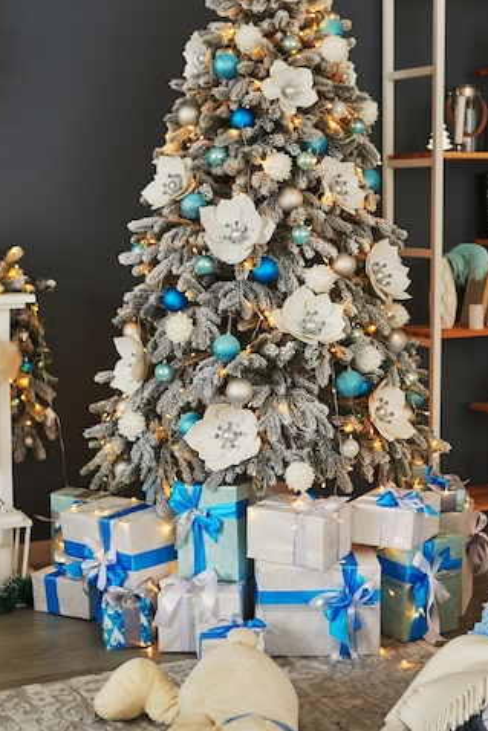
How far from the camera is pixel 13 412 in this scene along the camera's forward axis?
434cm

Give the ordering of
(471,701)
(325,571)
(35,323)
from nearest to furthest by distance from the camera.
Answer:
(471,701) → (325,571) → (35,323)

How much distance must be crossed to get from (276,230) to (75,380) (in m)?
1.14

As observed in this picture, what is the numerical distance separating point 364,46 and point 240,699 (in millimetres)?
2960

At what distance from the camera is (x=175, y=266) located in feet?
12.6

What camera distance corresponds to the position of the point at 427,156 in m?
4.89

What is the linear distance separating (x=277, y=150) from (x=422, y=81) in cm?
158

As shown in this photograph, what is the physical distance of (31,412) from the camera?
4374 mm

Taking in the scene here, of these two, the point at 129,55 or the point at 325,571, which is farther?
the point at 129,55

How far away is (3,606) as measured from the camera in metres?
4.06

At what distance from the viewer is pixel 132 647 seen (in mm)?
3776

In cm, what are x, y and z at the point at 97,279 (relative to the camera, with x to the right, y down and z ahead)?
(-52, -31, 464)

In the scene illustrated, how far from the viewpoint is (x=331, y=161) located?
388 cm

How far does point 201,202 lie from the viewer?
383cm

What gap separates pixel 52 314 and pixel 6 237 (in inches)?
12.4

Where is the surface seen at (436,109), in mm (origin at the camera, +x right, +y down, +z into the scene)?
(709, -942, 4796)

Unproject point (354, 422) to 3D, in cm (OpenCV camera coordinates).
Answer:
(33, 17, 388)

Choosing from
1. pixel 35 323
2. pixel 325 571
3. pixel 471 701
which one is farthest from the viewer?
pixel 35 323

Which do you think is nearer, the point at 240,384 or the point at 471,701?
the point at 471,701

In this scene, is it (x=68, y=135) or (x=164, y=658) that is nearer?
(x=164, y=658)

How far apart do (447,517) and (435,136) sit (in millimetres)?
1503

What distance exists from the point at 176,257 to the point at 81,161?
2.97ft

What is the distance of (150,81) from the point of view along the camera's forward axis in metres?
4.65
